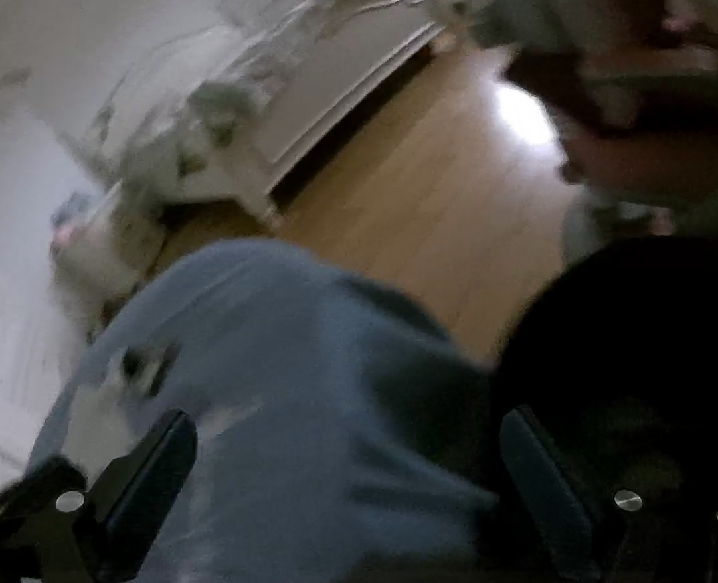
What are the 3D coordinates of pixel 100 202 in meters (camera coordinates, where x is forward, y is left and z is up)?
(2.424, 1.801, 0.646)

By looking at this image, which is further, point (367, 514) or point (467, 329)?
point (467, 329)

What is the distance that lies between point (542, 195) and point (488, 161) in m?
0.305

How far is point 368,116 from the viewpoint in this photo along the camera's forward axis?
216.2cm

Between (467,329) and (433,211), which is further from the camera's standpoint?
(433,211)

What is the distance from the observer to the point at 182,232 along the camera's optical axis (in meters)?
2.639

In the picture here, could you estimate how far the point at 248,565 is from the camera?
0.160 meters

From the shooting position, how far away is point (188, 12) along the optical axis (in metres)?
2.917

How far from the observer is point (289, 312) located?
27.5 centimetres

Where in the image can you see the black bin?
[667,356]

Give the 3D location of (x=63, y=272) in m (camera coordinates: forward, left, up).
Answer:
(2.283, 2.016, 0.150)

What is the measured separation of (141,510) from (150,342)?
35.9cm

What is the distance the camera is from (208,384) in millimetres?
278

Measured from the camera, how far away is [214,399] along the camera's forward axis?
26.1 cm

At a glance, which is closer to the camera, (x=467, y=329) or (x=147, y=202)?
(x=467, y=329)

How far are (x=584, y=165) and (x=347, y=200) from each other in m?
1.197

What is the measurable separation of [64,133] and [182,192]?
59.80 inches

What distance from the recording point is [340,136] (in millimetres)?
2130
